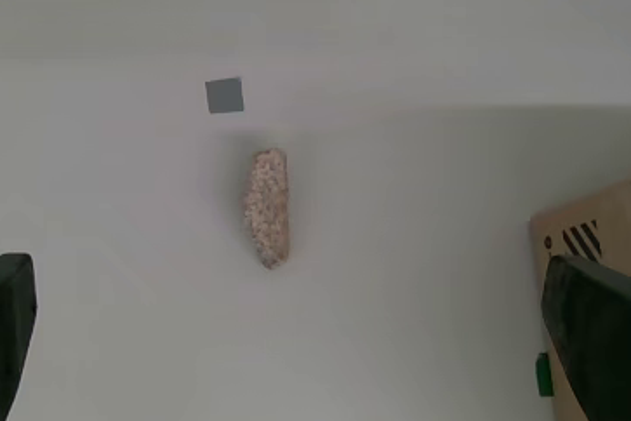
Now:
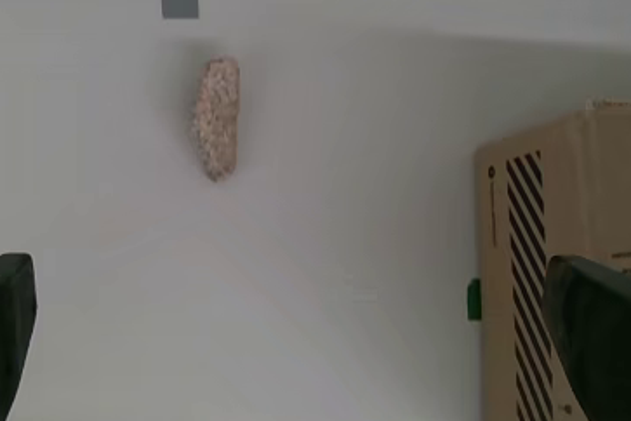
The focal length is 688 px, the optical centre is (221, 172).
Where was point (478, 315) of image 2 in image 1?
[550, 391]
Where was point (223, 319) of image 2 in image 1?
[286, 407]
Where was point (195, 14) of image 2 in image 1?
[240, 107]
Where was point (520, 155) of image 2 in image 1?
[576, 225]
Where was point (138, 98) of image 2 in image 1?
[190, 191]
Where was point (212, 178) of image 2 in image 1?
[267, 266]
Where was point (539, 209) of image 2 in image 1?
hidden
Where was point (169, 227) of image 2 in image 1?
[227, 316]
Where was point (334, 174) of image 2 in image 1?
[388, 255]
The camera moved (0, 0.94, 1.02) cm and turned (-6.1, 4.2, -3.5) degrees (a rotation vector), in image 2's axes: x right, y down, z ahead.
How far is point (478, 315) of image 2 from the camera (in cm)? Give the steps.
Same point in image 1: (550, 391)
Lens distortion: small
With the camera's turn undone = (550, 391) rotated by (6.1, -4.2, 3.5) degrees = (471, 324)
Shift in y = 324 - 315 = 9 px, too small to triangulate
Depth: about 42.1 cm
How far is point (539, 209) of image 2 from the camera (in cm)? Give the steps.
Same point in image 1: hidden, so can't triangulate
Depth: about 36.0 cm
